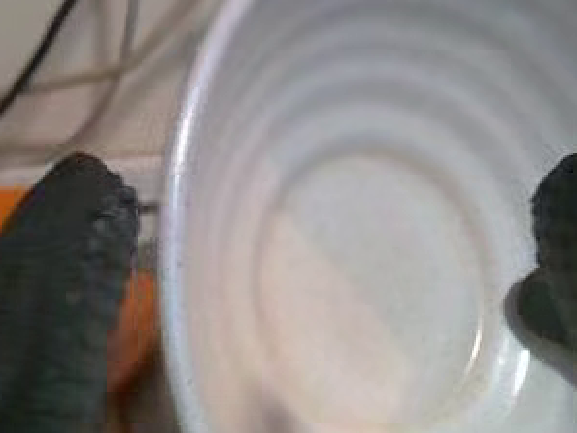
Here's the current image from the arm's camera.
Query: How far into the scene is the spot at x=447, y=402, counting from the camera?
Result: 168 mm
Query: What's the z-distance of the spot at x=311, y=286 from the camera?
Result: 157 mm
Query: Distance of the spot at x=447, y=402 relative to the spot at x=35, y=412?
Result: 119 mm
